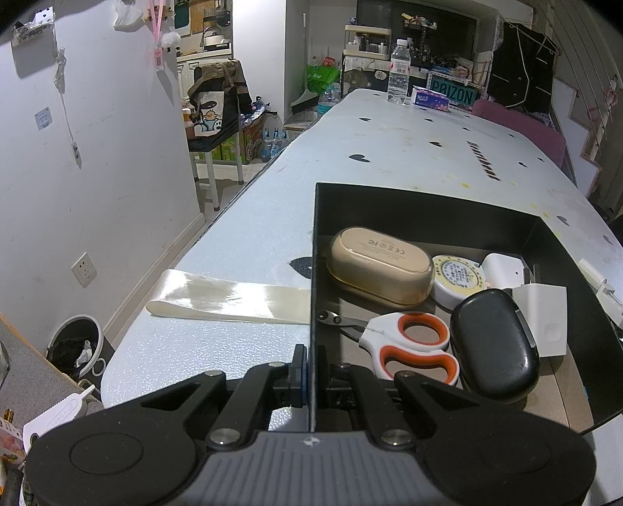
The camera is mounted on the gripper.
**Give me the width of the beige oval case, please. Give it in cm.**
4 cm.

